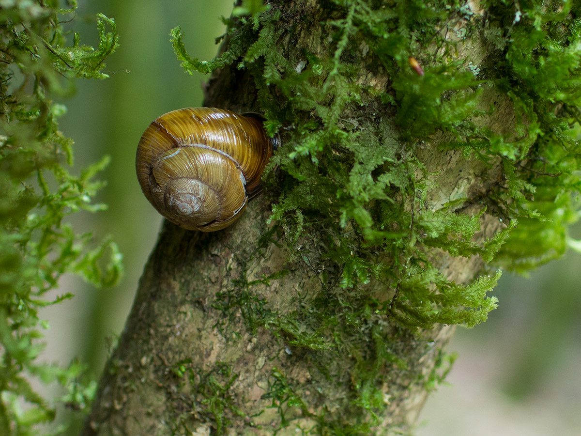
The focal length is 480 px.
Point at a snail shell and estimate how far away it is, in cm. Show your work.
Position in the image: (203, 165)
Edges: (141, 188), (275, 140)
Apparent span = √((275 - 141)² + (188 - 140)²) = 142 px
Physical span ≈ 3.6 cm
Distance from the camera = focal length × physical span / apparent span = 480 × 3.6 / 142 = 12.2 cm
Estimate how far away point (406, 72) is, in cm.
10.4
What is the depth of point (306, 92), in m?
0.110
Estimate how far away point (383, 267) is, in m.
0.118
